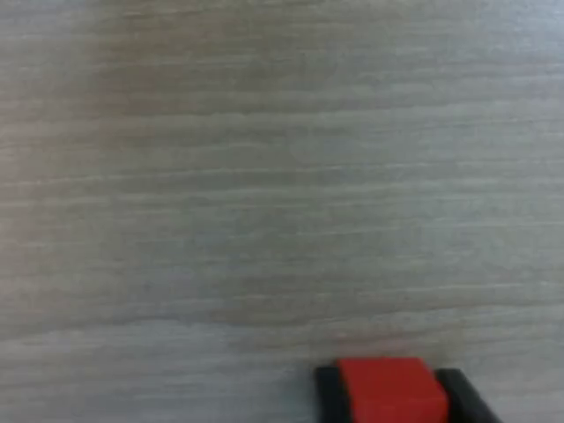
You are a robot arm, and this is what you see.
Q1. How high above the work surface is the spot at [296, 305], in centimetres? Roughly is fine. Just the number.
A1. 0

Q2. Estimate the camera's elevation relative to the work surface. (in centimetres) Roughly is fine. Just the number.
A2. 15

